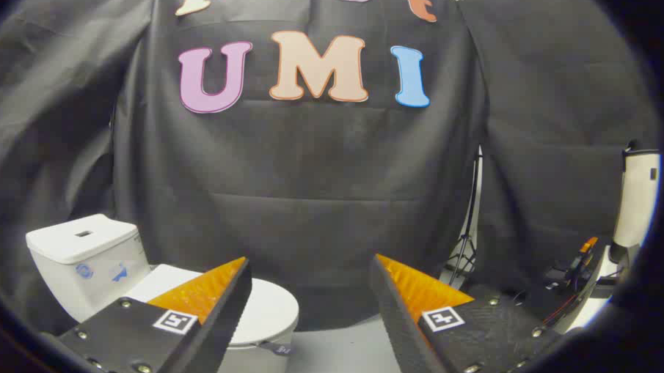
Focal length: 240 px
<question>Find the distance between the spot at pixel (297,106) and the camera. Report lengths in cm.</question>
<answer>79.4 centimeters</answer>
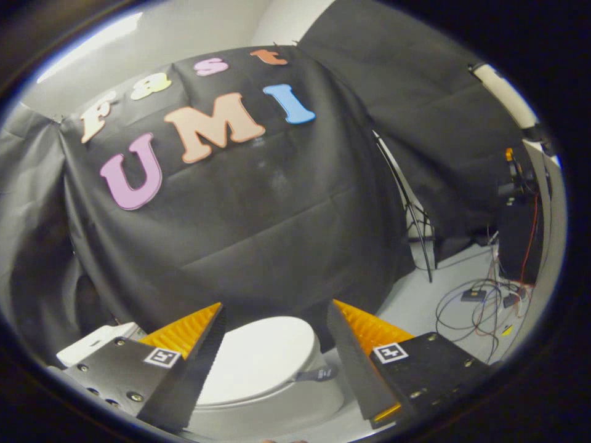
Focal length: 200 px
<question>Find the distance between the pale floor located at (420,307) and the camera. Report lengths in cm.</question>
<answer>67.1 centimeters</answer>
